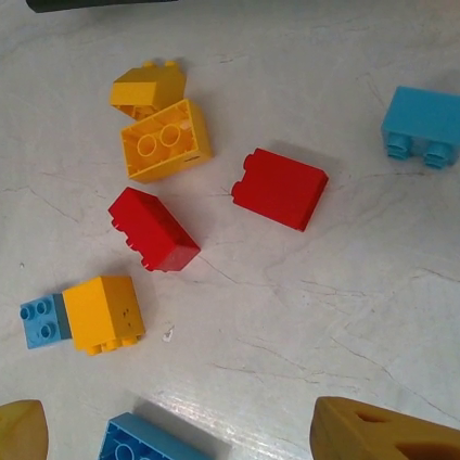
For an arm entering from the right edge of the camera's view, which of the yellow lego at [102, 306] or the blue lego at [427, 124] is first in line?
The blue lego.
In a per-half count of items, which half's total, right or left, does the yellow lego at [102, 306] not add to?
Right.
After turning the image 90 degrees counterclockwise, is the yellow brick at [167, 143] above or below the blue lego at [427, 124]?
Below.
